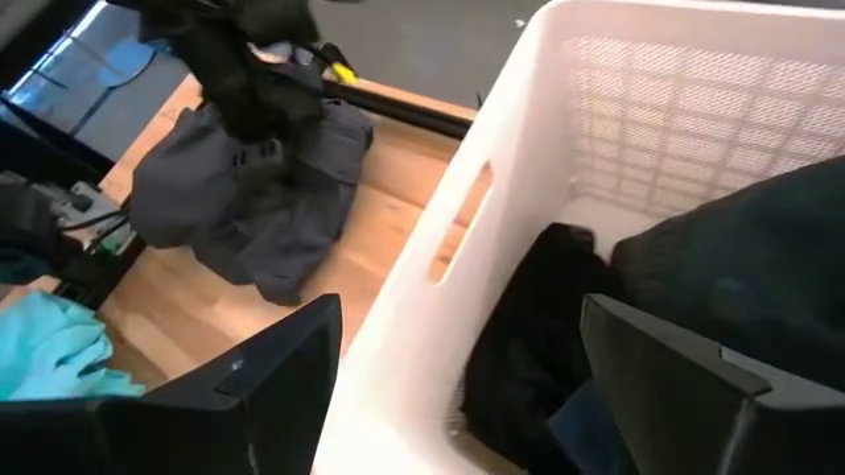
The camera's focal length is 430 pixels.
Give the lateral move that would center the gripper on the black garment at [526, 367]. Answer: It's 0.059m to the right.
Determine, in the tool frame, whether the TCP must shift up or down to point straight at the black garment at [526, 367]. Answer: It's down in the gripper's frame.
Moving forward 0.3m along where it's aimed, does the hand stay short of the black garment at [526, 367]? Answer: No.
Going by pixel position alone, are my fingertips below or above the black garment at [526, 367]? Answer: In the shot, the fingertips are above the black garment at [526, 367].
